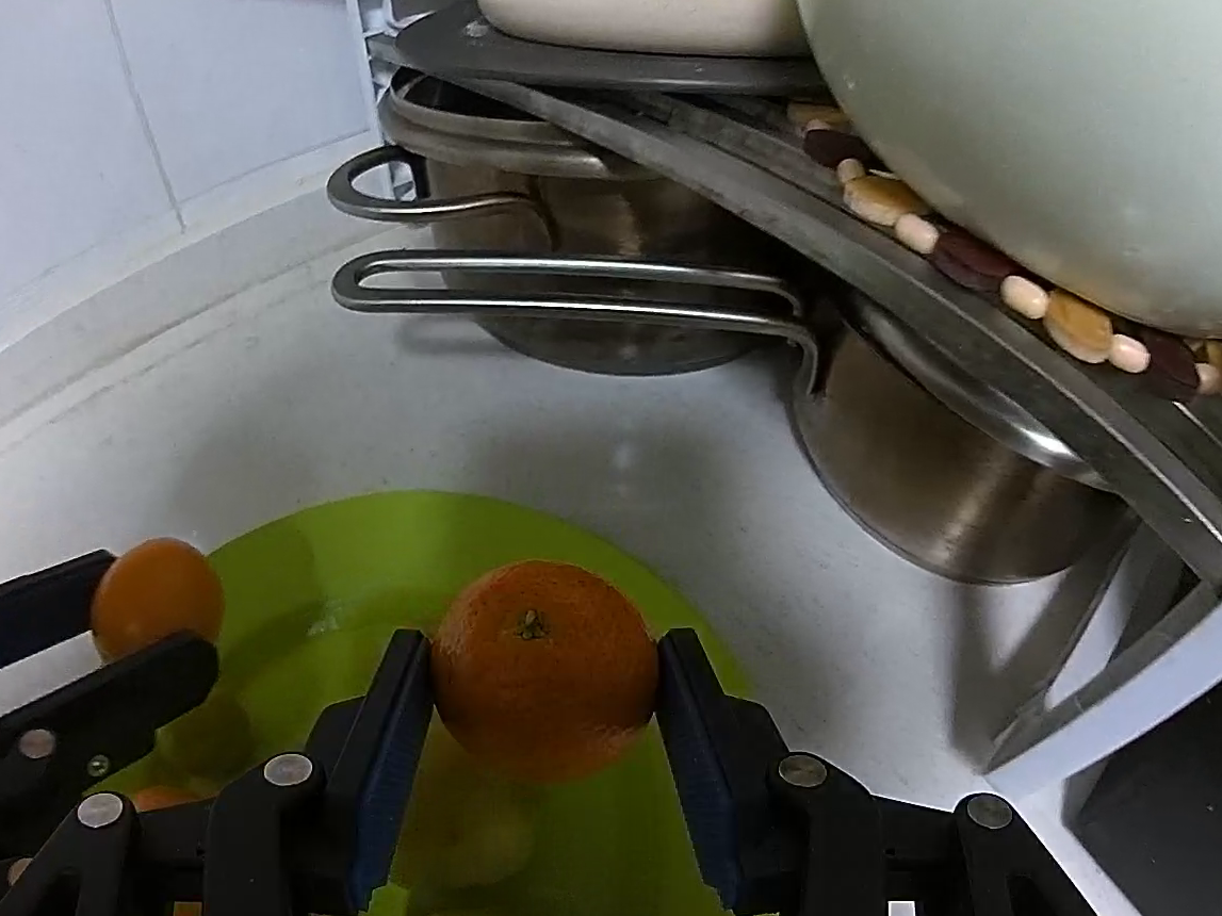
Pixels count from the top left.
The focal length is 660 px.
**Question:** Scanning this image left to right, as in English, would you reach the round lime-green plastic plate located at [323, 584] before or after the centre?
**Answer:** before

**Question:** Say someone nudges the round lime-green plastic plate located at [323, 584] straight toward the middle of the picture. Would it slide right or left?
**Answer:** right

